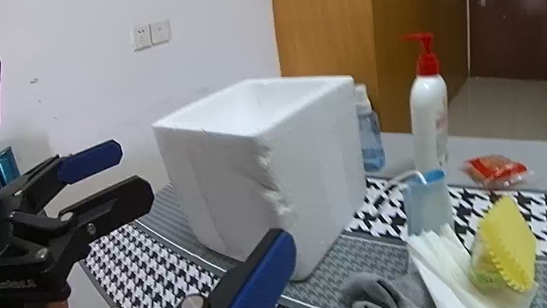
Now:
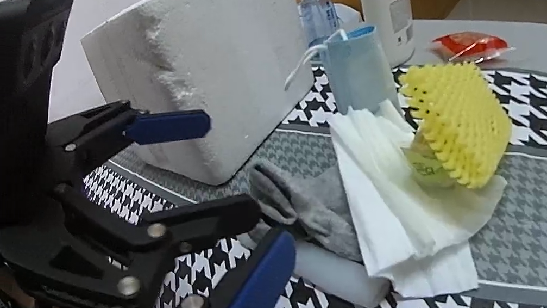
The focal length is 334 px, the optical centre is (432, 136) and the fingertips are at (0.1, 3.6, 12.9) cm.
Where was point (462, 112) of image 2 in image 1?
[516, 243]
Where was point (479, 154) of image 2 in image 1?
[526, 270]
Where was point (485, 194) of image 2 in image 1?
[524, 294]
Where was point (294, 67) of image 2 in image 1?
[355, 182]
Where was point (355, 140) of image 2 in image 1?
[431, 256]
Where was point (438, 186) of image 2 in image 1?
[492, 289]
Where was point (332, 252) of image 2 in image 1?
out of view
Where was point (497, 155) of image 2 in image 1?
[533, 268]
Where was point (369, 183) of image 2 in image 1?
[448, 289]
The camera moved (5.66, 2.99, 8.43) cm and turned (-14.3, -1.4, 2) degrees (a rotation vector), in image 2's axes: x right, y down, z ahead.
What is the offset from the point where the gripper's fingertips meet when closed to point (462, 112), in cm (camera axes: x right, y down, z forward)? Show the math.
Same point in image 1: (516, 243)
Lens distortion: too large to triangulate
Depth ~ 17.7 cm
Right of the camera = (x - centre x) * depth / focal length = (462 - 432) * 17.7 / 334 = 1.6 cm
Down from the camera = (y - centre y) * depth / focal length = (112 - 136) * 17.7 / 334 = -1.3 cm
Offset = (right, down, depth) - fingertips = (1.6, -1.3, 17.7) - (0.1, 3.6, 12.9) = (1.5, -4.9, 4.8) cm
Would closing now pinch that exact spot? no
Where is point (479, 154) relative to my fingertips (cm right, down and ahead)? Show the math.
Same point in image 1: (526, 270)
Lens distortion: too large to triangulate
Depth ~ 16.6 cm
Right of the camera = (x - centre x) * depth / focal length = (479 - 432) * 16.6 / 334 = 2.3 cm
Down from the camera = (y - centre y) * depth / focal length = (154 - 136) * 16.6 / 334 = 0.9 cm
Offset = (right, down, depth) - fingertips = (2.3, 0.9, 16.6) - (0.1, 3.6, 12.9) = (2.2, -2.7, 3.7) cm
Would closing now pinch that exact spot? no
